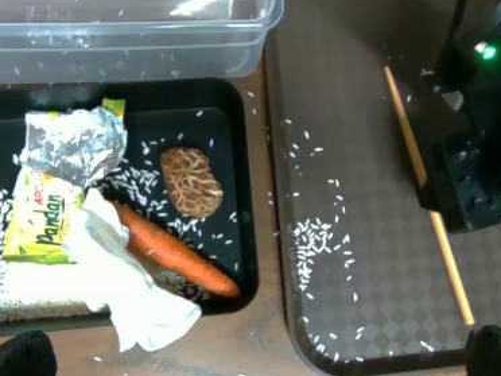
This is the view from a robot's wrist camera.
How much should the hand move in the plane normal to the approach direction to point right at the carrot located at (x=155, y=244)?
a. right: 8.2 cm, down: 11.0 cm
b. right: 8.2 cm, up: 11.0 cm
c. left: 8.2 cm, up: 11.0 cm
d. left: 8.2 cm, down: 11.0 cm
d.
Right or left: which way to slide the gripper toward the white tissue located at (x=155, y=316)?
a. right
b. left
b.
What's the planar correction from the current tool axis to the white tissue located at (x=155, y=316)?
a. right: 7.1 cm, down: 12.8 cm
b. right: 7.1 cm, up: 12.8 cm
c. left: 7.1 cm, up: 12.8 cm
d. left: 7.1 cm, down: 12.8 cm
d.
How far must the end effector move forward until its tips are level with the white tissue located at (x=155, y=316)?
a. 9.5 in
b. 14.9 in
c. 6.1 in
c.
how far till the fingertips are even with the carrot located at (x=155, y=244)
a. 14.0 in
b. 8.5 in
b.
